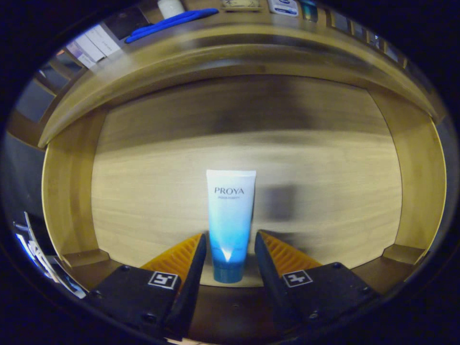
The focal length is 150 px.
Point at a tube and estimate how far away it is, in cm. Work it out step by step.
Pixel: (221, 209)
Edge pixels: (209, 226), (250, 227)
Apparent size = sqrt((250 - 209)**2 + (227 - 226)**2) = 41 px
Real size ~ 3.9 cm
Depth = focal length * real size / apparent size = 150 * 3.9 / 41 = 14.3 cm
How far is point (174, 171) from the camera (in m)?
0.167
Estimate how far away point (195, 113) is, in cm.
17.7
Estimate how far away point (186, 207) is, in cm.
15.9
